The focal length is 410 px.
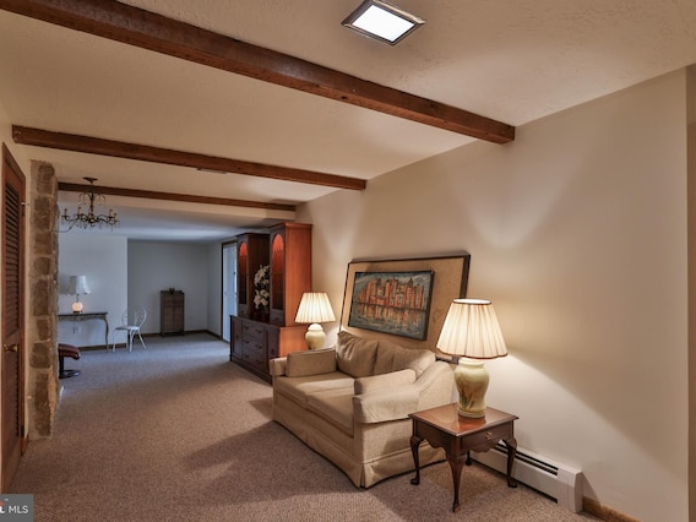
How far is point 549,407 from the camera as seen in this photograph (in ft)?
8.80

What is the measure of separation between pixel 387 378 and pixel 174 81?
2324mm

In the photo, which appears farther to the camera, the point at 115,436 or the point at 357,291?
the point at 357,291

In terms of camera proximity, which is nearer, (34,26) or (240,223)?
(34,26)

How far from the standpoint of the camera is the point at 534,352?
2779 millimetres

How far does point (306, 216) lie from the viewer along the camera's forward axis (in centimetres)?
577

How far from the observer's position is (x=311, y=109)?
8.66ft

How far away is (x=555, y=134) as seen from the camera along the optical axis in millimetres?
2697

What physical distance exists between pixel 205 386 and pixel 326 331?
68.2 inches

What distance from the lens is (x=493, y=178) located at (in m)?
3.10

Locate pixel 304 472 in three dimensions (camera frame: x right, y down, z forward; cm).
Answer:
(-31, 151, 294)

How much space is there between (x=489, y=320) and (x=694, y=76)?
5.46ft

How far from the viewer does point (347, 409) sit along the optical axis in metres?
2.94

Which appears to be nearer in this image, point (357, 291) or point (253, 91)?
point (253, 91)

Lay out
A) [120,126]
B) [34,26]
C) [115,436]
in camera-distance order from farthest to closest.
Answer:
[115,436] > [120,126] > [34,26]

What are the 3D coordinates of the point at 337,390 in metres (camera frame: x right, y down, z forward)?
(-0.09, 1.07, 3.42)

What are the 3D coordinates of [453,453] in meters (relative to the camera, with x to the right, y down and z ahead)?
(0.62, 1.13, 2.43)

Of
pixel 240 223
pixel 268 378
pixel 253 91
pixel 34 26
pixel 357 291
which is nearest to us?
pixel 34 26

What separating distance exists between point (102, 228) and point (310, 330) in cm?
477

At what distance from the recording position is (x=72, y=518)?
236 centimetres

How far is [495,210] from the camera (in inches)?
121

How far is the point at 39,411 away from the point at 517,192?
4.29 meters

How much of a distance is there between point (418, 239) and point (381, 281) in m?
0.59
